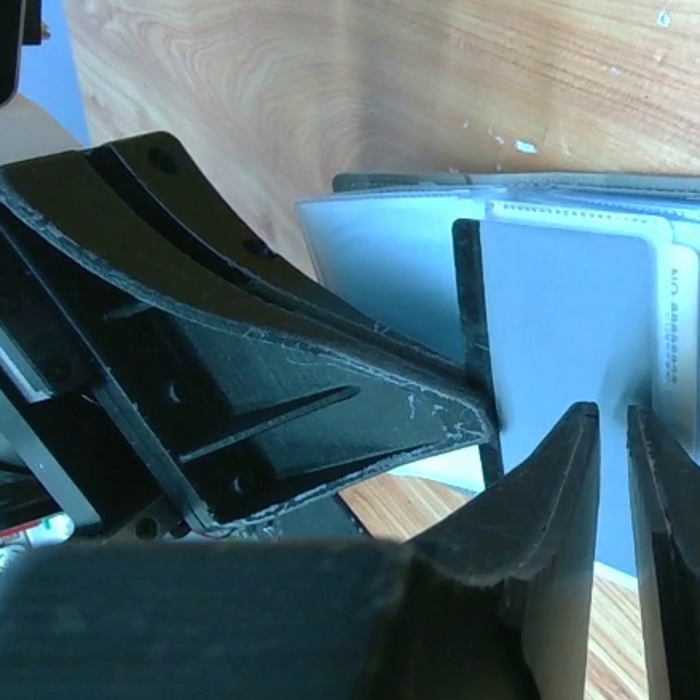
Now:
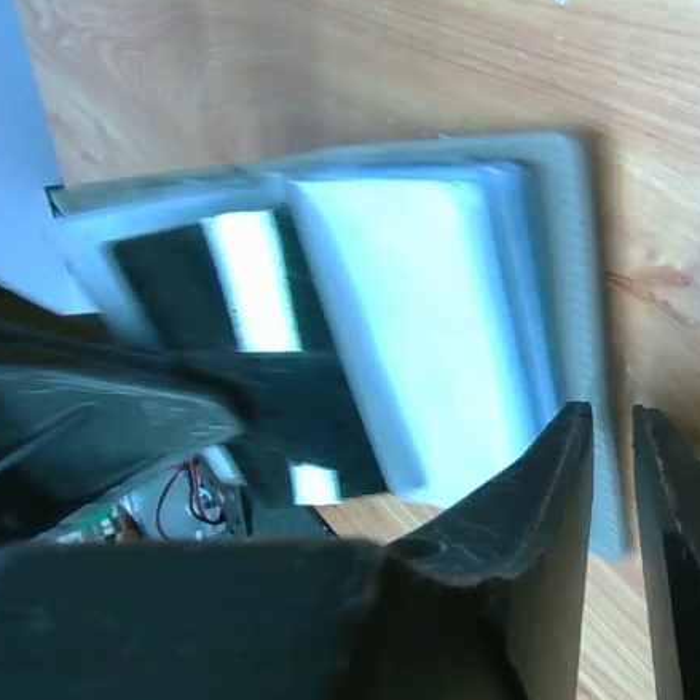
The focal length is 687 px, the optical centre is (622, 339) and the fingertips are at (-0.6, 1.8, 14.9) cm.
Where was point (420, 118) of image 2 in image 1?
[497, 124]
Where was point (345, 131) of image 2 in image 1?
[414, 132]
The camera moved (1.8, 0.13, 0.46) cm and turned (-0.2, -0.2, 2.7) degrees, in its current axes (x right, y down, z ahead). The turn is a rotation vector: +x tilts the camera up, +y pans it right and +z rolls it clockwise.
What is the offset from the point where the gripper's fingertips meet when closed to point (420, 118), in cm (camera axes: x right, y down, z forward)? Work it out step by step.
Match in image 1: (497, 124)
Lens distortion: small
With the camera's turn undone = (497, 124) rotated by (0.2, 0.2, -2.7) degrees = (489, 128)
Disparity in x = 489 - 420 = 69 px
Pixels from centre = 489 - 622 = -133 px
Depth = (focal length · move right - pixels from centre · move ahead) / disparity = (687 · 1.8 - (-133) · 0.46) / 69 = (1236.6 - (-61.18)) / 69 = 1297.78 / 69 = 18.8 cm
Right of the camera = (x - centre x) · depth / focal length = (420 - 622) · 18.8 / 687 = -5.5 cm
Down from the camera = (y - centre y) · depth / focal length = (118 - 339) · 18.8 / 687 = -6.0 cm
Offset = (right, down, depth) - fingertips = (-5.5, -6.0, 18.8) - (-0.6, 1.8, 14.9) = (-4.9, -7.8, 3.9) cm
Between the fingers? no
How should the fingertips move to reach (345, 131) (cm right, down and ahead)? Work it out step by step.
Match in image 1: (414, 132)
Lens distortion: small
With the camera's turn undone = (414, 132) rotated by (0.2, 0.2, -2.7) degrees = (407, 140)
Disparity in x = 407 - 345 = 62 px
Pixels from centre = 407 - 622 = -215 px
Depth = (focal length · move right - pixels from centre · move ahead) / disparity = (687 · 1.8 - (-215) · 0.46) / 62 = (1236.6 - (-98.9)) / 62 = 1335.5 / 62 = 21.5 cm
Right of the camera = (x - centre x) · depth / focal length = (345 - 622) · 21.5 / 687 = -8.7 cm
Down from the camera = (y - centre y) · depth / focal length = (131 - 339) · 21.5 / 687 = -6.5 cm
Offset = (right, down, depth) - fingertips = (-8.7, -6.5, 21.5) - (-0.6, 1.8, 14.9) = (-8.1, -8.3, 6.6) cm
Between the fingers? no
